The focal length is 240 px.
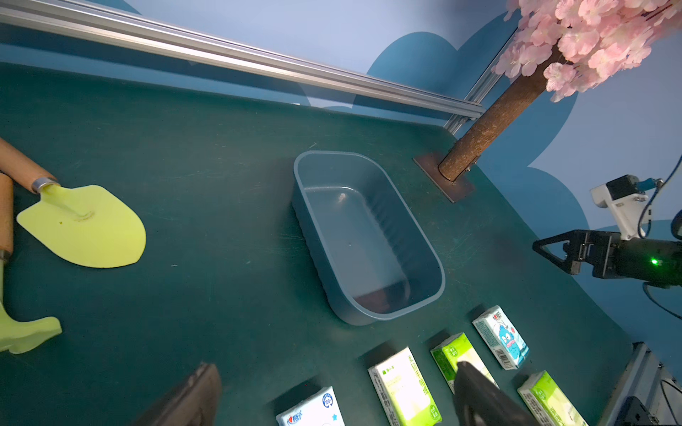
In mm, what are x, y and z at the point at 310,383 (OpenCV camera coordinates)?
(-27, 147, 243)

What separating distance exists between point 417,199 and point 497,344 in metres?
0.26

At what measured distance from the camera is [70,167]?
0.27m

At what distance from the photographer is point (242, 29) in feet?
1.30

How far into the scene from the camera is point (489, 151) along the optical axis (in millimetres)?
703

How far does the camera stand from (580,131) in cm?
55.2

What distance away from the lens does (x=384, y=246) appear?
377 mm

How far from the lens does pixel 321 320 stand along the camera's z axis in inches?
11.05

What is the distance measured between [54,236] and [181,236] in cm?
9.8

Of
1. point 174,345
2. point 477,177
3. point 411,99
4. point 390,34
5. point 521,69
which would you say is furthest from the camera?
point 477,177

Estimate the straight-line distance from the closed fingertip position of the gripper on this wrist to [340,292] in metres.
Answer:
0.16

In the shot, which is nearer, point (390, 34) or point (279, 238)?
point (279, 238)

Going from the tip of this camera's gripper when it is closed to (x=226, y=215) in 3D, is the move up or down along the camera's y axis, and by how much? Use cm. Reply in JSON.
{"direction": "up", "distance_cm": 6.7}

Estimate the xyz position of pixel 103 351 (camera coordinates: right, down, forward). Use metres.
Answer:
(-0.194, 0.095, 0.198)

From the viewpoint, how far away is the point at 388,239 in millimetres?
384

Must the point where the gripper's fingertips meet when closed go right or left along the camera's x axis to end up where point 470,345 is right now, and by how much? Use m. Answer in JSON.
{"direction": "right", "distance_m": 0.175}

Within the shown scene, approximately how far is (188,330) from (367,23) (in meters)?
0.56

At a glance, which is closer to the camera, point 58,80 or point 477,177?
point 58,80

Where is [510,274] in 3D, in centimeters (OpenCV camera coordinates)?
(34.7, 8.4, 47.4)

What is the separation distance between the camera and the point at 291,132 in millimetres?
446

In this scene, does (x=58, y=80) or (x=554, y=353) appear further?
(x=554, y=353)

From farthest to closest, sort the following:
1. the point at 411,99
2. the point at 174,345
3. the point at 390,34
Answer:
the point at 411,99, the point at 390,34, the point at 174,345

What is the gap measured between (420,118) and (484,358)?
23.43 inches

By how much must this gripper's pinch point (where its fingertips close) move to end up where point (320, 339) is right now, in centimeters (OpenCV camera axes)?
(-1.8, 6.6, 17.4)

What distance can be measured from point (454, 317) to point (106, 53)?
0.62 metres

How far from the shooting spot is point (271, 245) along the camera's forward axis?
30.8 centimetres

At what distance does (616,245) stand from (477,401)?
444 millimetres
